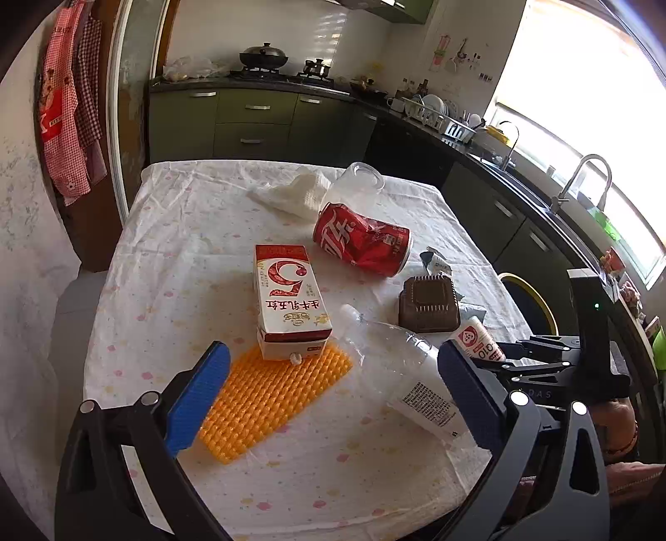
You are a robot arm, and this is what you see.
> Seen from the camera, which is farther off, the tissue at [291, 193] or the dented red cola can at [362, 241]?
the tissue
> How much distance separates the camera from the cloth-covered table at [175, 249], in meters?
0.259 m
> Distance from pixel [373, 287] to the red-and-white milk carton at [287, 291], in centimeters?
12.8 cm
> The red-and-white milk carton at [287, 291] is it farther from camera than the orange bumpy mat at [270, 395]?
yes
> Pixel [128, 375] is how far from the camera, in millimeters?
153 mm
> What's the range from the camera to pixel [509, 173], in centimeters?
110.5 cm
